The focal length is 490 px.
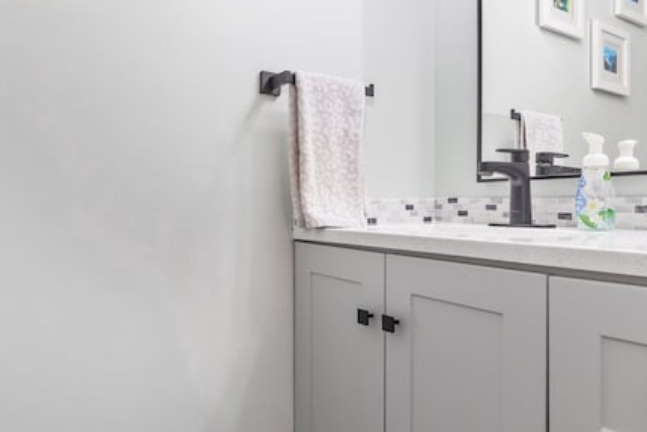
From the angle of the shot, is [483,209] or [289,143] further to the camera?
[483,209]

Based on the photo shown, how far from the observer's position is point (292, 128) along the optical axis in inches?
47.1

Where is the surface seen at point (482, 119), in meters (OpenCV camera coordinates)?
(0.46, -0.28, 1.48)

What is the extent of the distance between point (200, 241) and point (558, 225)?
0.89 m

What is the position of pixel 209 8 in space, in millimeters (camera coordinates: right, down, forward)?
(-267, -485, 1134)

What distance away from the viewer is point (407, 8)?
1533 millimetres

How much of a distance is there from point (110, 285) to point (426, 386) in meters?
0.66

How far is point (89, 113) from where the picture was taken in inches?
38.7

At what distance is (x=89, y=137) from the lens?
983mm

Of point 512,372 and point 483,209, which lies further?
point 483,209

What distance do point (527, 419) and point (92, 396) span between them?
82 cm

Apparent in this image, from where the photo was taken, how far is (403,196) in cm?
150

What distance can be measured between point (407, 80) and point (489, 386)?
995mm

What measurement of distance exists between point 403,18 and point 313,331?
3.21 ft

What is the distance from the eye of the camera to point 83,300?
0.98 meters

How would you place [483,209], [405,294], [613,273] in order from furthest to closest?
[483,209] > [405,294] > [613,273]

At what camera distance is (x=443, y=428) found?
890mm

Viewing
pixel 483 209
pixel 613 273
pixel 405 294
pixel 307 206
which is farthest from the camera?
pixel 483 209

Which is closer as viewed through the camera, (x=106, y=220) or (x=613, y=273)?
(x=613, y=273)

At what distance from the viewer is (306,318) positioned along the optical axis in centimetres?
124

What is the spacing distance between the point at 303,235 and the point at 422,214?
0.46 metres

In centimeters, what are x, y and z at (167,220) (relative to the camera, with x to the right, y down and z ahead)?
(-35, 1, 108)

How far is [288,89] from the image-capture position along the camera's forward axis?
126 centimetres
